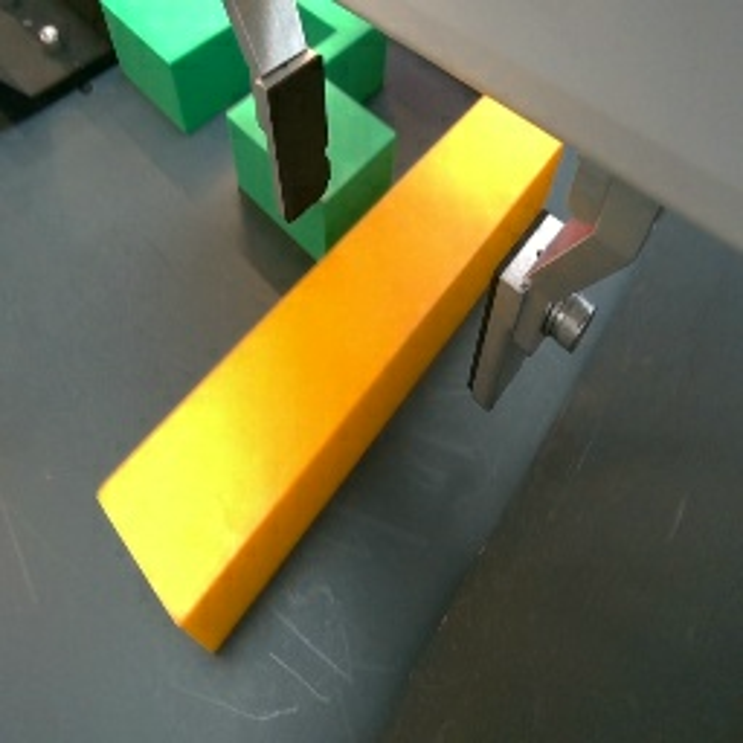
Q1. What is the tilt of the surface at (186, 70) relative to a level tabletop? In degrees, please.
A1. about 89 deg

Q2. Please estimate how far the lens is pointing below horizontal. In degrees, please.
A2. about 58 deg

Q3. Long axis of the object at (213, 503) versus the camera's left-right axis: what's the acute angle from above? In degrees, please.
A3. about 48 deg

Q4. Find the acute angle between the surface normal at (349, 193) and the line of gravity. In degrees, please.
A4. about 88 deg

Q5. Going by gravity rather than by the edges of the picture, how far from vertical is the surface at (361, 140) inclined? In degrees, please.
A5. about 89 deg

